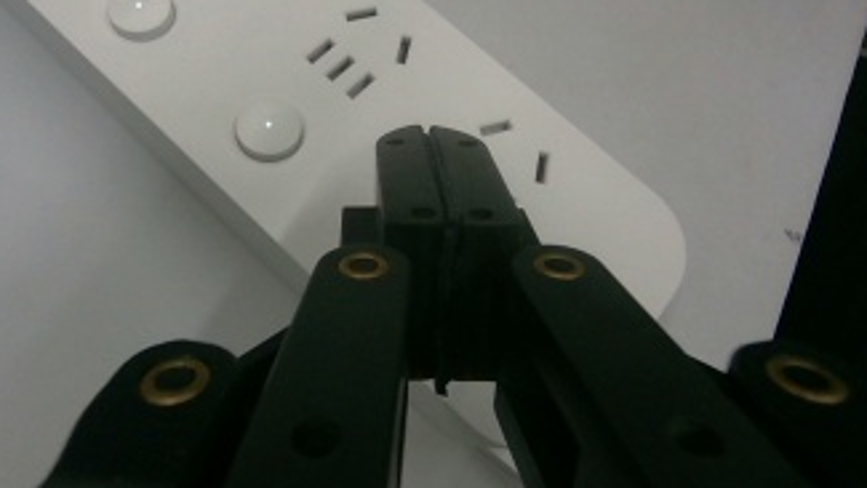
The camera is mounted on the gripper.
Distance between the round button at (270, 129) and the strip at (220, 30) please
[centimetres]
Approx. 2.9 cm
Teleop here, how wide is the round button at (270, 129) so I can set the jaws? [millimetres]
Approx. 14 mm
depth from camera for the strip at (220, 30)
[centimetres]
Approx. 13.6 cm
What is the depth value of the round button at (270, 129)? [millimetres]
Approx. 128 mm
